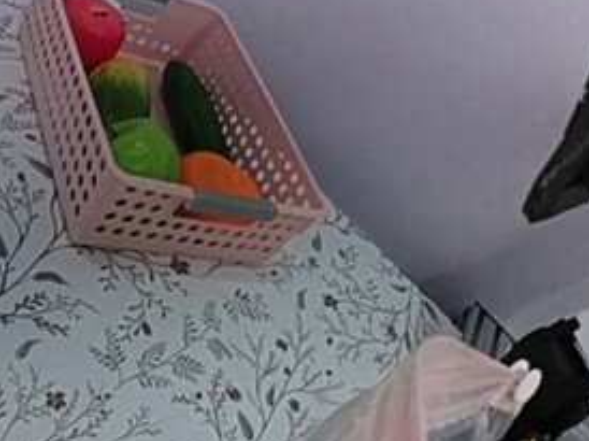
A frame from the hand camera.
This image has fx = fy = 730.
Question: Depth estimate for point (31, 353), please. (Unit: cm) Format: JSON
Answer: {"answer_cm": 43.3}

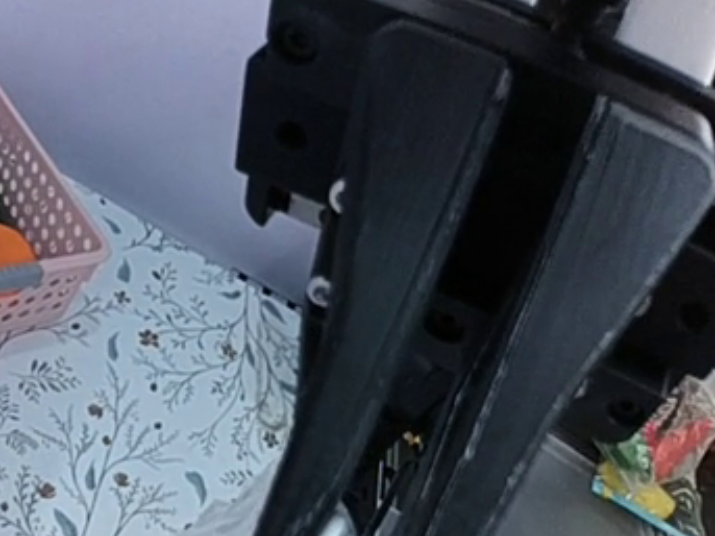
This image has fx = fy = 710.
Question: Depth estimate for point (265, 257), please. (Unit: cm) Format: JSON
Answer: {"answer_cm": 75.6}

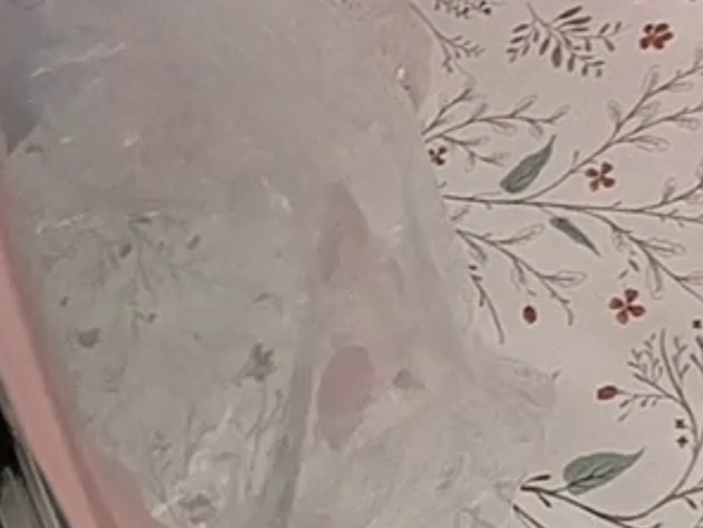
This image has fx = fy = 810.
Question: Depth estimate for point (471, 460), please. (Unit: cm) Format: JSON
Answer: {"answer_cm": 31.8}

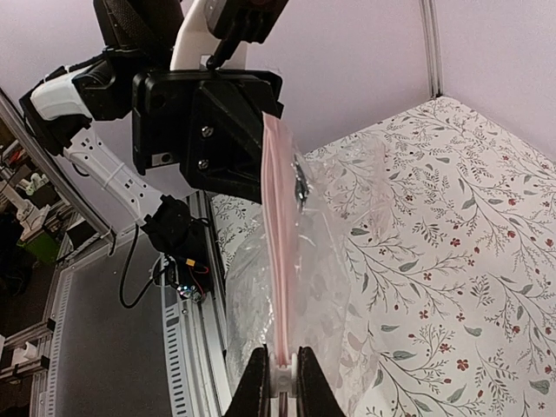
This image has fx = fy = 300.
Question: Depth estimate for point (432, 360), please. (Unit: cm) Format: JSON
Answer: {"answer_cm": 31.5}

